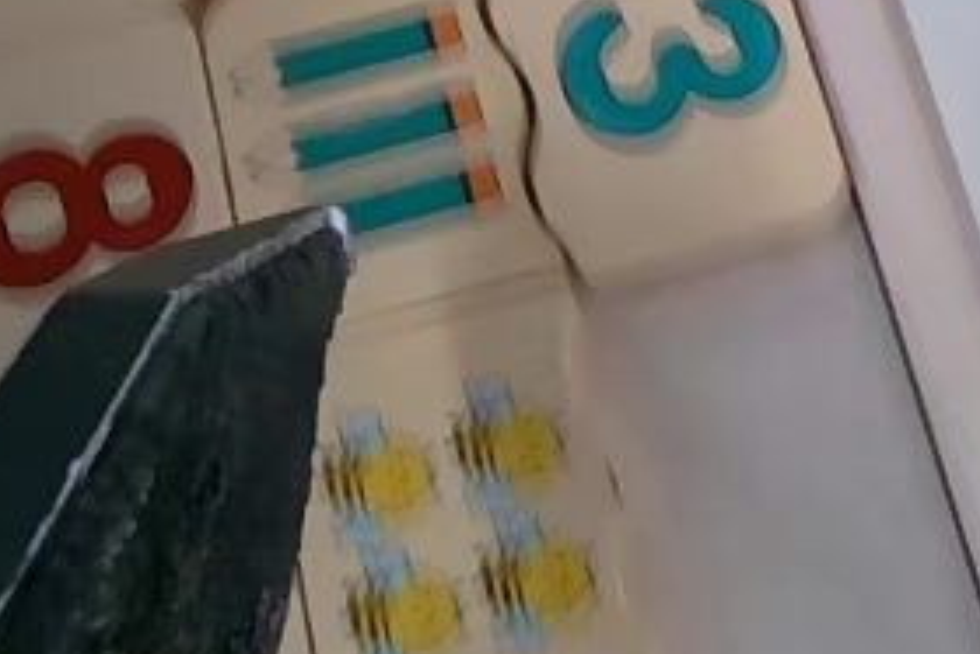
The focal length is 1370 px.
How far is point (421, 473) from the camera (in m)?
0.12
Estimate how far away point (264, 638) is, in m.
0.09
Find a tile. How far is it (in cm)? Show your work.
Location: (687, 148)
Opposite edges: (535, 115), (806, 42)
Size in pixels = √((806 − 535)² + (115 − 42)²) = 281 px
Real size ≈ 2.7 cm
Distance = focal length × real size / size in pixels = 1370 × 2.7 / 281 = 13.2 cm
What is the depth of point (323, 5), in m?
0.13
